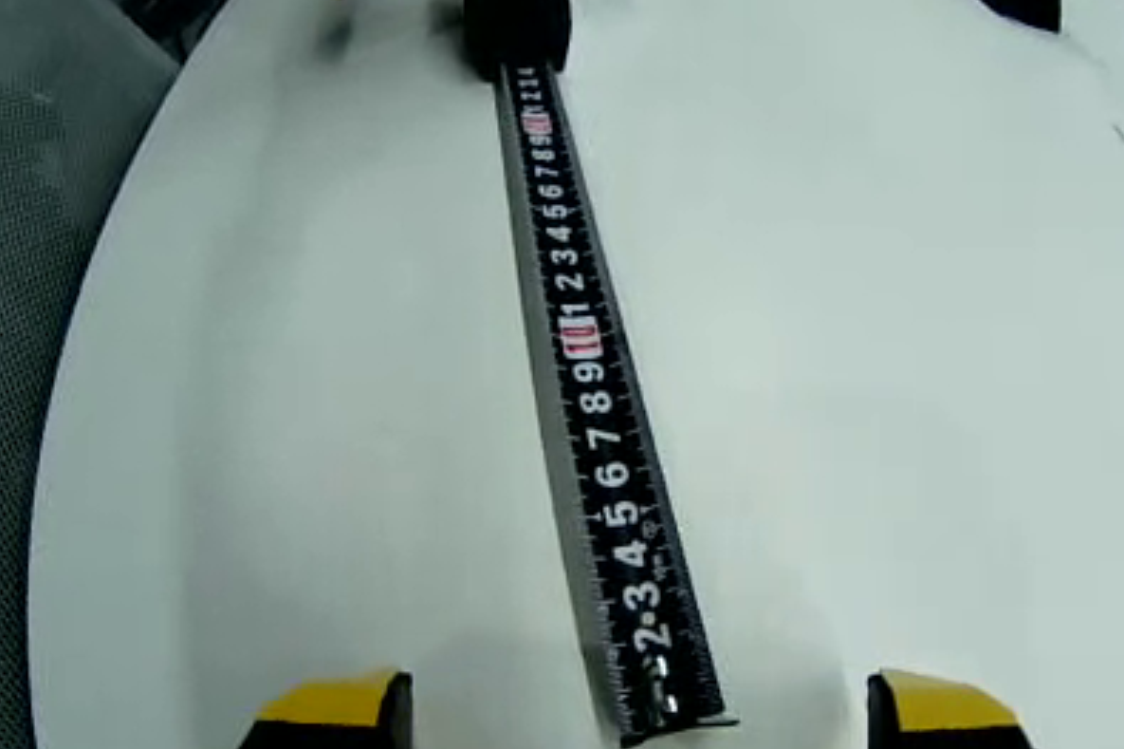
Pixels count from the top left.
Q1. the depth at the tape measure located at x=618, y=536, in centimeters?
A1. The depth is 13.4 cm.

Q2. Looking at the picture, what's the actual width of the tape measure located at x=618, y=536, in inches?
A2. The tape measure located at x=618, y=536: about 1.0 in.

